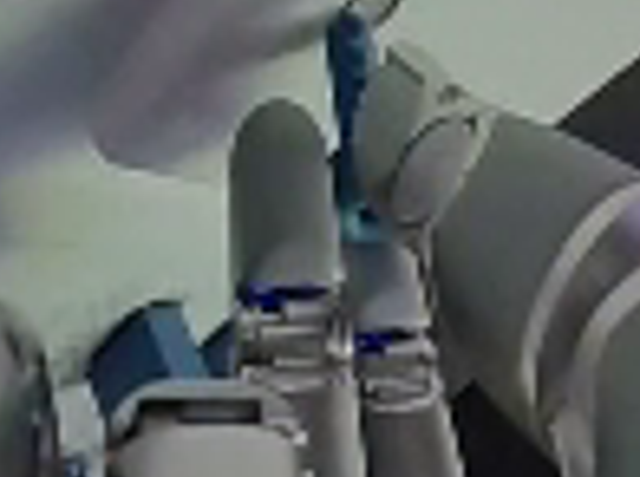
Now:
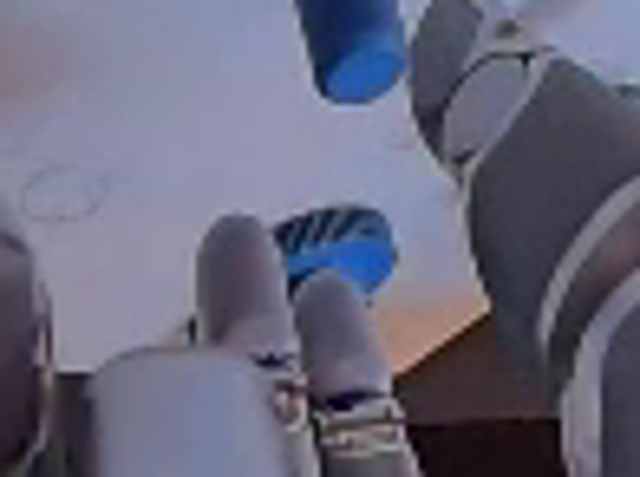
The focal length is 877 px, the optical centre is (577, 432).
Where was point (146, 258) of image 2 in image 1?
out of view
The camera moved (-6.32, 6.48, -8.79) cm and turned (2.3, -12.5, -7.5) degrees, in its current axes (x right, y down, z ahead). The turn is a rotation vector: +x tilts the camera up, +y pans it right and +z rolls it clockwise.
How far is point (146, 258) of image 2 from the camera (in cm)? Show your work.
Same point in image 1: out of view, so can't triangulate
Estimated depth ≈ 24.5 cm
